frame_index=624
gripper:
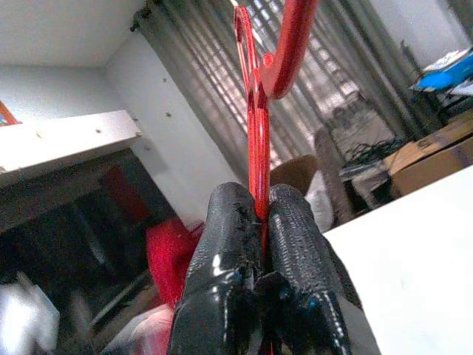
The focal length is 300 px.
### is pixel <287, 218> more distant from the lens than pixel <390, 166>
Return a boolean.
False

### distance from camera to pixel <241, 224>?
About 7.0 centimetres

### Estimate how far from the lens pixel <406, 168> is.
About 110.6 centimetres

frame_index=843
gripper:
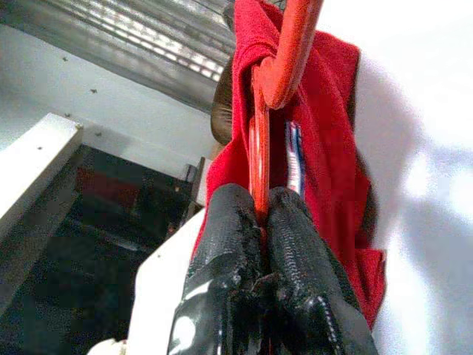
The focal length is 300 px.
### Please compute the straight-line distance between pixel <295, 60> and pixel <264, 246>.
About 4.3 centimetres

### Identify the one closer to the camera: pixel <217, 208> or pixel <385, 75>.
Pixel <217, 208>

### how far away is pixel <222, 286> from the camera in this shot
About 5.5 centimetres

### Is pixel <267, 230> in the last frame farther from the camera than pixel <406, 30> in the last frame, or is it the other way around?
Pixel <406, 30> in the last frame

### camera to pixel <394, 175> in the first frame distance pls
About 112.6 centimetres

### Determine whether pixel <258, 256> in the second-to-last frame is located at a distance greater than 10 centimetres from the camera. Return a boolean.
False

